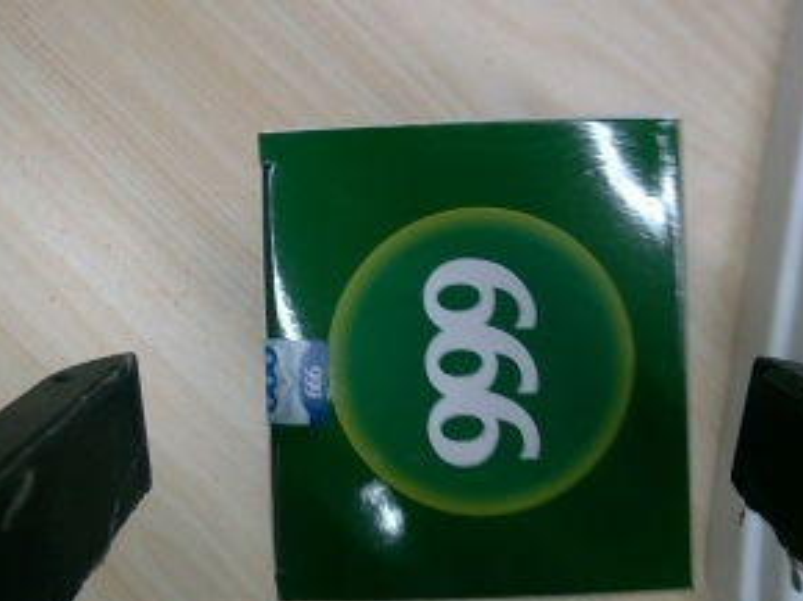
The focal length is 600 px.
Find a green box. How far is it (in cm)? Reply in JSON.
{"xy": [477, 366], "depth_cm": 10.6}
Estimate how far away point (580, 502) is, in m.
0.11
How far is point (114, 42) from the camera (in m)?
0.18
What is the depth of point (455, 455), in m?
0.11
